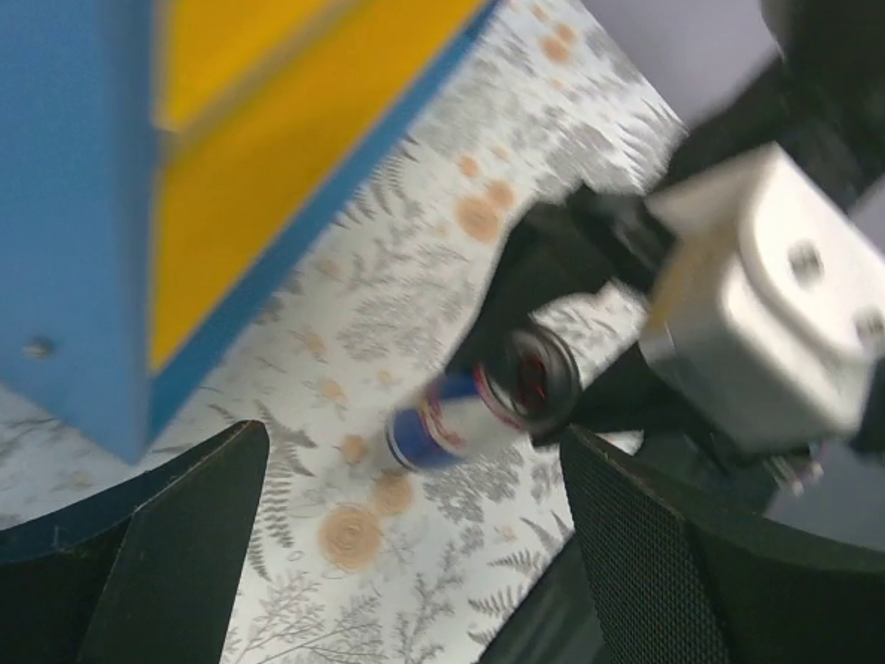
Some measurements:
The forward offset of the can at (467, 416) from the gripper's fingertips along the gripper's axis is 7.4 cm.
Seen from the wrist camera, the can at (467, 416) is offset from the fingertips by 2.5 cm to the right.
